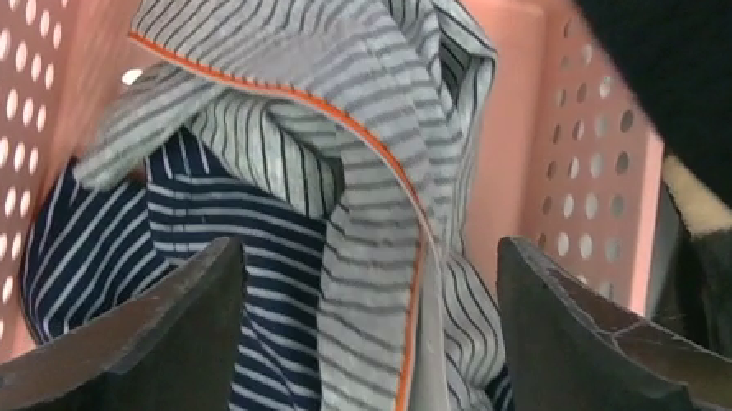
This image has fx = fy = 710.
Would moving the gripper ahead by 10cm carry its fingertips past the grey striped underwear at (324, 71)?
yes
Holding the grey striped underwear at (324, 71) in place, would the gripper need a rightward shift to come in line with it?
no
